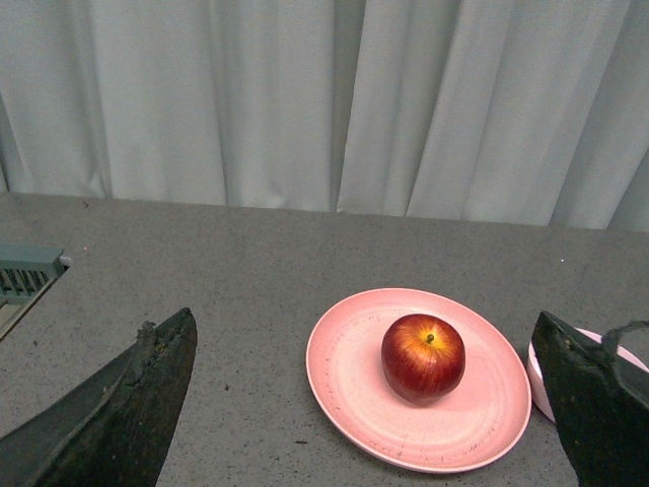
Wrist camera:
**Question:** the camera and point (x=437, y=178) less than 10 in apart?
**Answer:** No

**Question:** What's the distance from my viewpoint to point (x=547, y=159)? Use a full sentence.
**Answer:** The camera is separated from point (x=547, y=159) by 26.3 in.

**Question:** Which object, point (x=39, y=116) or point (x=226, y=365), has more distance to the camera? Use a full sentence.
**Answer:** In terms of distance to the camera, between point (x=39, y=116) and point (x=226, y=365) the larger belongs to point (x=39, y=116).

